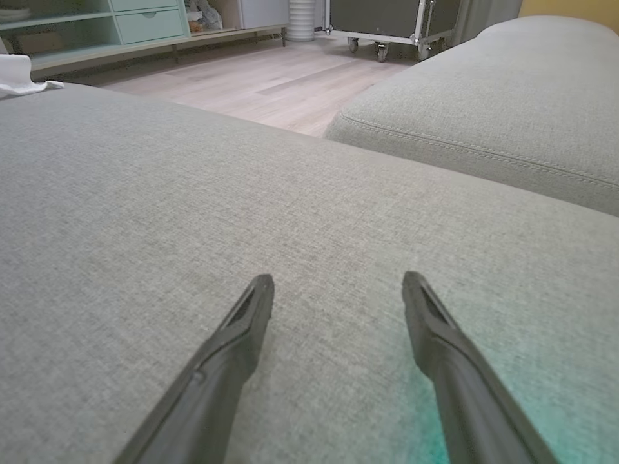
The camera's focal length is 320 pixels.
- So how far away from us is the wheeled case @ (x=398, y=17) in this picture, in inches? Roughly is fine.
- 84 in
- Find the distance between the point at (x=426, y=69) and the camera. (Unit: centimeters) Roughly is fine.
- 56 cm
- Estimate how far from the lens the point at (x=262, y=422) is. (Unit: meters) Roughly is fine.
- 0.08 m
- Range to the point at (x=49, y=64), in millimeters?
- 1617 mm
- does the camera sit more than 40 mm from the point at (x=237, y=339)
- yes
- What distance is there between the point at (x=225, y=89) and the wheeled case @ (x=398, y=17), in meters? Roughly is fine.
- 1.26 m
